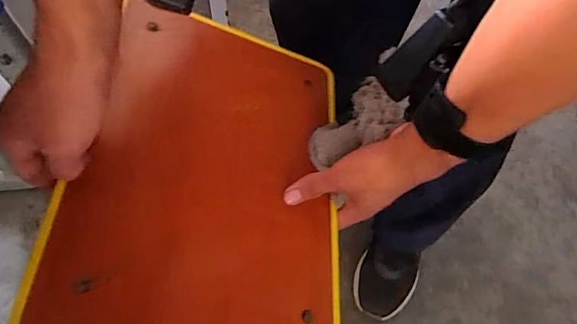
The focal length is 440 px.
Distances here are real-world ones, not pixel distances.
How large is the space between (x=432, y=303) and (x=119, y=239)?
0.655 m

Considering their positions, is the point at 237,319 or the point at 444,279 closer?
the point at 237,319

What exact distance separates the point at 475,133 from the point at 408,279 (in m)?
0.560

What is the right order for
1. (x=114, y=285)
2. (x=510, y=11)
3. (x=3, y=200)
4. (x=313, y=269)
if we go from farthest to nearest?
(x=3, y=200) → (x=313, y=269) → (x=114, y=285) → (x=510, y=11)

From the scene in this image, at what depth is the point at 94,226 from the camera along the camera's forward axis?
32.6 cm

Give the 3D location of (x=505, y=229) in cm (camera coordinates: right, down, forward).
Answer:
(43.6, 13.5, 86.9)

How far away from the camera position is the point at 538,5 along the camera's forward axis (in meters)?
0.210

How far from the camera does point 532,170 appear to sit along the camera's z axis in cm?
91.2

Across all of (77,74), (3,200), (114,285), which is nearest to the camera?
(77,74)

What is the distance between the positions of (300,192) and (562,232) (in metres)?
0.721

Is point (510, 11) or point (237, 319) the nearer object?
point (510, 11)

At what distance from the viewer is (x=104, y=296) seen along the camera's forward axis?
0.305 meters

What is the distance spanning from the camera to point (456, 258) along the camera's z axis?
848 millimetres

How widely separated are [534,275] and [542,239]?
0.078 meters

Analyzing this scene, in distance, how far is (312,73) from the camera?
513 mm

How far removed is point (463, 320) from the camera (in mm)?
794

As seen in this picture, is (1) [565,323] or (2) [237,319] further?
(1) [565,323]

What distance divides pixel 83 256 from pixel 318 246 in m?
0.197

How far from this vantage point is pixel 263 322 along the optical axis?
1.142ft

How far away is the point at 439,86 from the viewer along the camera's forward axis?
0.920 feet

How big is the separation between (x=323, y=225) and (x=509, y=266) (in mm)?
591

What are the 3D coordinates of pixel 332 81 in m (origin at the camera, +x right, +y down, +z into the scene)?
(0.051, -0.093, 0.513)

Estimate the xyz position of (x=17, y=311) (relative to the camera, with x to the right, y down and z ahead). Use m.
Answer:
(-0.172, 0.095, 0.280)
